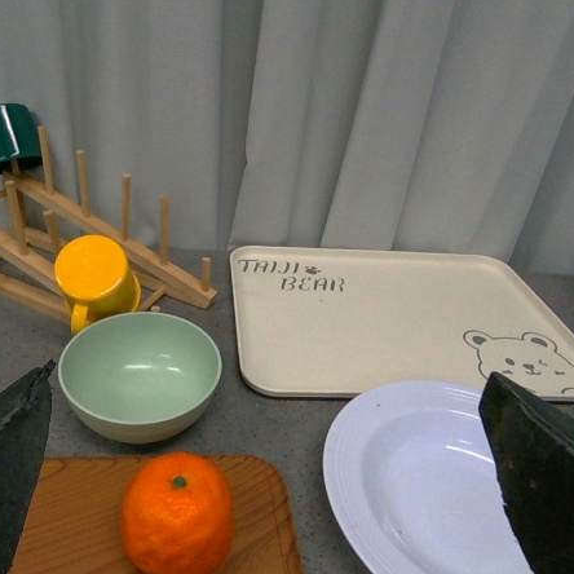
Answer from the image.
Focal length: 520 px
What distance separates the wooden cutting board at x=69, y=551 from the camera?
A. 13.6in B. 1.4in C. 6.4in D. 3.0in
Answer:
A.
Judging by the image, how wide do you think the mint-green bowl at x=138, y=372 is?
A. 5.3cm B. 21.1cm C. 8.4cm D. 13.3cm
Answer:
D.
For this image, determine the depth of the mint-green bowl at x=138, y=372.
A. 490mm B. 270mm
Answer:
A.
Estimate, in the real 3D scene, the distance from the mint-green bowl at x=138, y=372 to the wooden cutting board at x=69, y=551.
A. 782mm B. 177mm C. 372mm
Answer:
B.
